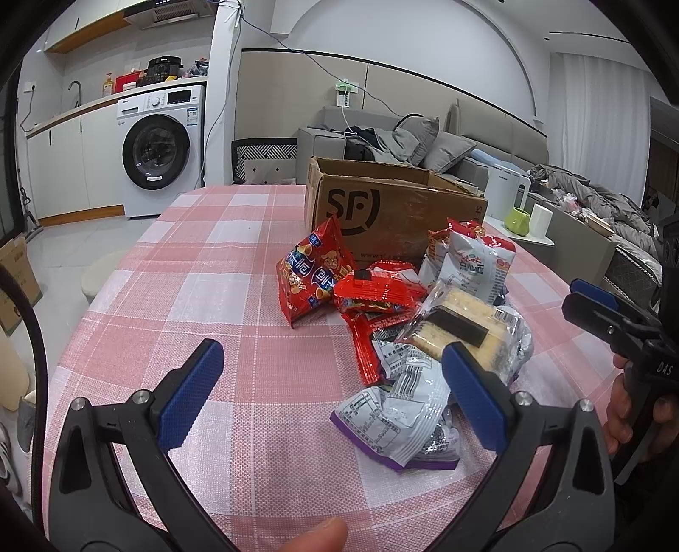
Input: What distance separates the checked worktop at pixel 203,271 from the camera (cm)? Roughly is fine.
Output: 32
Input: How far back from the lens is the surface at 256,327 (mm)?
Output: 252
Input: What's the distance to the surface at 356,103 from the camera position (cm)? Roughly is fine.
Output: 226
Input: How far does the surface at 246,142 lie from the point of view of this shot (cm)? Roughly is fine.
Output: 219
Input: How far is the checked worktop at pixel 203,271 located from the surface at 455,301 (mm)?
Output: 303
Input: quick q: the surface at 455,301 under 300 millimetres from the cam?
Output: yes
